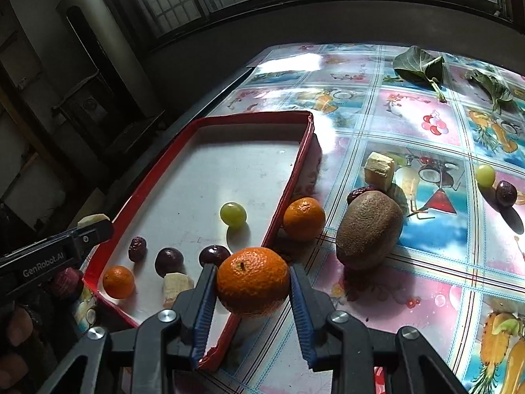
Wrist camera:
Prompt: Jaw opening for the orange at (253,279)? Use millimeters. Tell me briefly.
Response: Maybe 33 millimeters.

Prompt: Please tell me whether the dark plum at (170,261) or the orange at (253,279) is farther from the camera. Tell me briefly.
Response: The dark plum is the farther one.

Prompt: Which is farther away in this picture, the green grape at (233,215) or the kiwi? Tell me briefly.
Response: My answer is the green grape.

